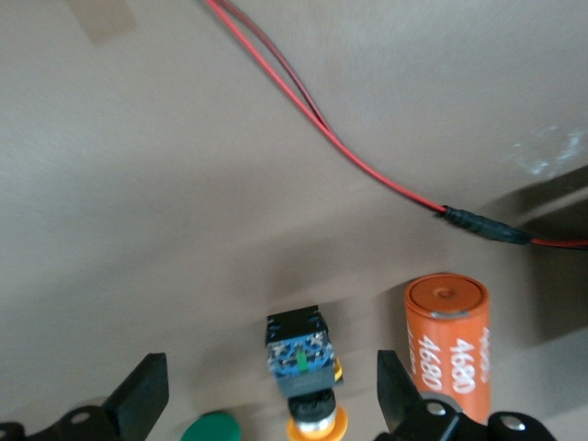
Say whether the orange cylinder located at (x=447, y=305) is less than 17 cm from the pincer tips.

Yes

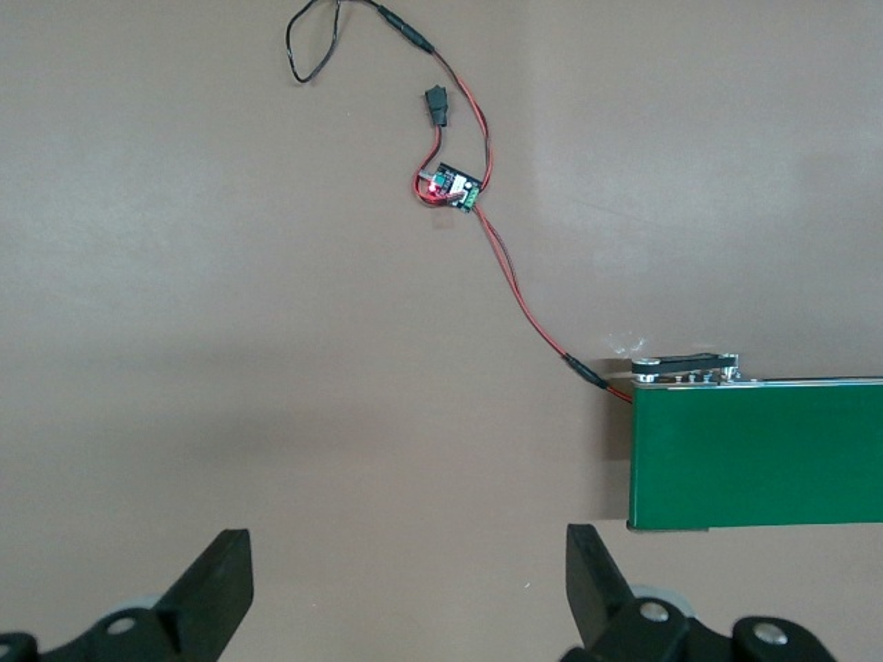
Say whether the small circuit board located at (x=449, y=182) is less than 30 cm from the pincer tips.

No

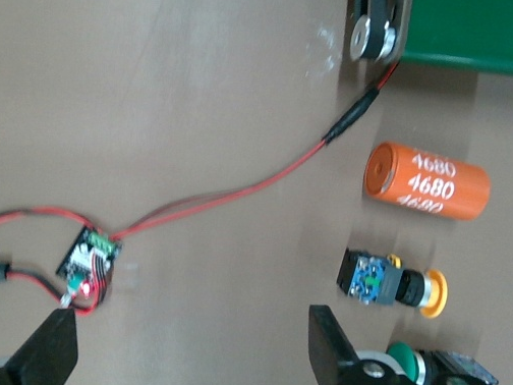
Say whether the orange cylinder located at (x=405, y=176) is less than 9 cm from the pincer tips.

No

